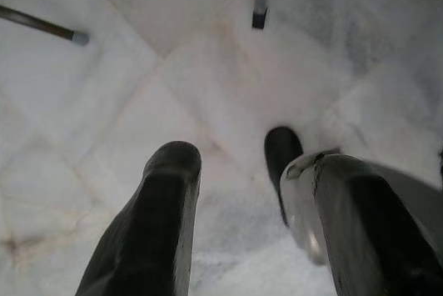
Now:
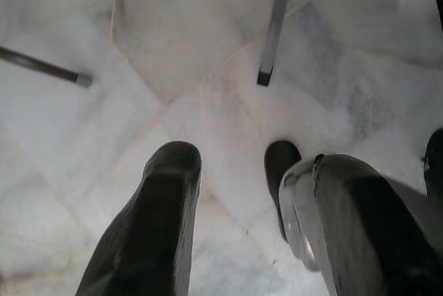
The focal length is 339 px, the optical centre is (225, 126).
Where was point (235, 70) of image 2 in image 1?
[229, 16]
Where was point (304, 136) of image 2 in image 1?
[303, 77]
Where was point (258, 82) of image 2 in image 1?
[253, 26]
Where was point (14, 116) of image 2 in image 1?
[14, 81]
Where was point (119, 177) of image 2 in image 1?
[121, 133]
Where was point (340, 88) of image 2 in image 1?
[337, 25]
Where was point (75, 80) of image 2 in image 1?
[71, 37]
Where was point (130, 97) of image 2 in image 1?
[126, 52]
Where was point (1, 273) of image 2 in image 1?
[12, 239]
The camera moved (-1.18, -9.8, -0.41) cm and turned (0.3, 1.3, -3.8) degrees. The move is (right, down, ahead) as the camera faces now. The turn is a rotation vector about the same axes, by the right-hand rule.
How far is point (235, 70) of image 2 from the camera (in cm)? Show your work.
In image 1: (229, 16)
Lens distortion: small
Without the rotation = (229, 16) rotated by (-0.3, -1.3, 3.8) degrees = (229, 18)
Disparity in y = 18 − 70 = -52 px
Pixels from centre = 18 − 126 = -108 px
Depth = (focal length × move down − pixels from centre × move ahead) ÷ disparity = (339 × (-9.8) − (-108) × (-0.41)) ÷ (-52) = (-3322.2 − 44.28) ÷ (-52) = -3366.48 ÷ (-52) = 64.7 cm
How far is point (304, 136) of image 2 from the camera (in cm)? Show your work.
In image 1: (303, 77)
Lens distortion: small
Without the rotation = (303, 77) rotated by (-0.3, -1.3, 3.8) degrees = (298, 84)
Disparity in y = 84 − 136 = -52 px
Pixels from centre = 84 − 126 = -42 px
Depth = (focal length × move down − pixels from centre × move ahead) ÷ disparity = (339 × (-9.8) − (-42) × (-0.41)) ÷ (-52) = (-3322.2 − 17.22) ÷ (-52) = -3339.42 ÷ (-52) = 64.2 cm
